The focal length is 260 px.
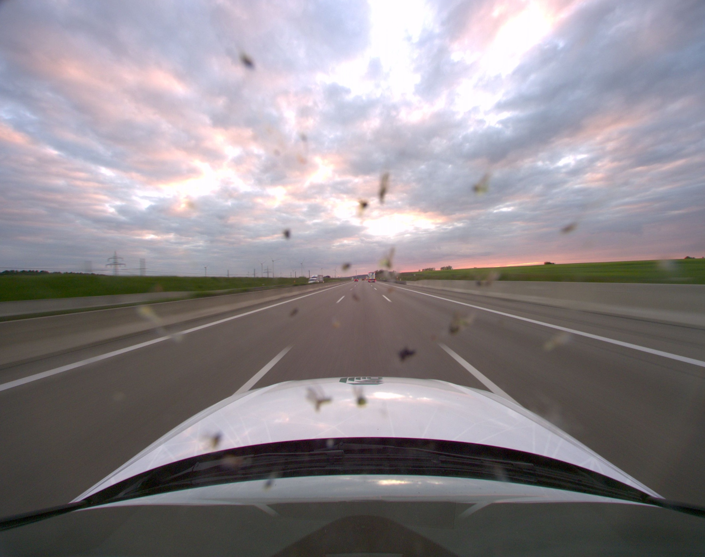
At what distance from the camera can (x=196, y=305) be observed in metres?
10.5

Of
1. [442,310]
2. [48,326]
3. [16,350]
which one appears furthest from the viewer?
[442,310]

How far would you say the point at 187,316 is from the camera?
9.64 metres

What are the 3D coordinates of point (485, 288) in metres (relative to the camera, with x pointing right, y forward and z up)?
(9.75, 20.13, -0.89)

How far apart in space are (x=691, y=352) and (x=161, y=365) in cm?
968

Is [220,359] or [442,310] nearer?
[220,359]

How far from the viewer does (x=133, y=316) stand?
301 inches

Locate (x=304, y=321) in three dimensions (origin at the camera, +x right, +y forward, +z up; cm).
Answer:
(-186, 924, -154)

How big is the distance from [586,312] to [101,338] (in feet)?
50.7

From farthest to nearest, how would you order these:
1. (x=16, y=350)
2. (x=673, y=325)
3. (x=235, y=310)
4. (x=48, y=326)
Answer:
(x=235, y=310) > (x=673, y=325) > (x=48, y=326) > (x=16, y=350)

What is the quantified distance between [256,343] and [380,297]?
1485 cm

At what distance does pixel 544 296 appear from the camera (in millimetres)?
13533

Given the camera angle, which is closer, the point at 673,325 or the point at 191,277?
the point at 673,325

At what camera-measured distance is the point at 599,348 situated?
5282mm

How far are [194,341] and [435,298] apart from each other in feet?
49.3

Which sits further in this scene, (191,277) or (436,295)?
(191,277)

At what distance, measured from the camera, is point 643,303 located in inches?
343

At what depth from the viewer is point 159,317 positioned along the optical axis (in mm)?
8527

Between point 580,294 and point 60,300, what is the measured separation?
35234 millimetres

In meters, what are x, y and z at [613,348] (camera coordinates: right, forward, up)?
(5.18, 5.34, -1.42)

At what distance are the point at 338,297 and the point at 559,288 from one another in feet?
44.2

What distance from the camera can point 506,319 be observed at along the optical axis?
8839 millimetres

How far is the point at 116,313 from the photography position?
7097mm
